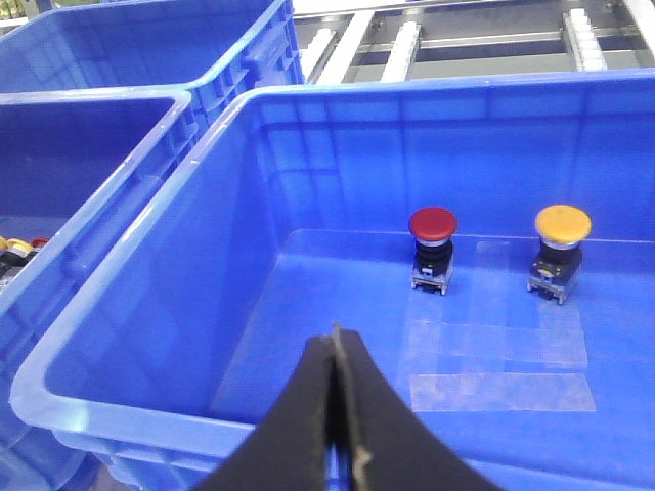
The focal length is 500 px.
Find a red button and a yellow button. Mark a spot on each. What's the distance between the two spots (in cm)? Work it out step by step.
Red button: pixel (433, 224), depth ≈ 40.8 cm
Yellow button: pixel (563, 224), depth ≈ 37.8 cm
Gap in the image plane ≈ 9.0 cm
Depth gap = 40.8 - 37.8 = 3.0 cm
Straight-line distance = √(gap in the image plane² + depth gap²) = √(9.0² + 3.0²) = 9.5 cm
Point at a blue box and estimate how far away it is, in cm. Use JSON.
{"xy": [171, 353], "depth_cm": 34.1}
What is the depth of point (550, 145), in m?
0.41
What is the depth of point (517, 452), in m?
0.34
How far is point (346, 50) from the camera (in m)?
0.90
